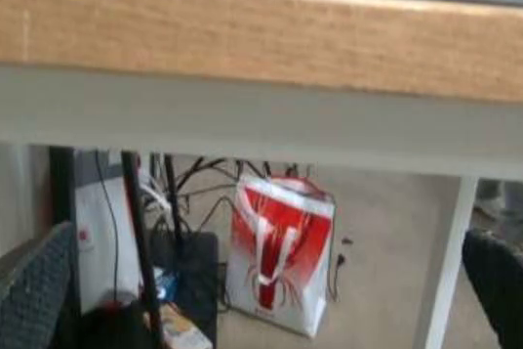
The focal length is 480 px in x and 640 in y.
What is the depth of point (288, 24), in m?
0.14
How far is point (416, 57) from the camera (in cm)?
13.7
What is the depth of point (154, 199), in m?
1.28
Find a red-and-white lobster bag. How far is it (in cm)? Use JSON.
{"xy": [284, 217], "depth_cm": 133.2}
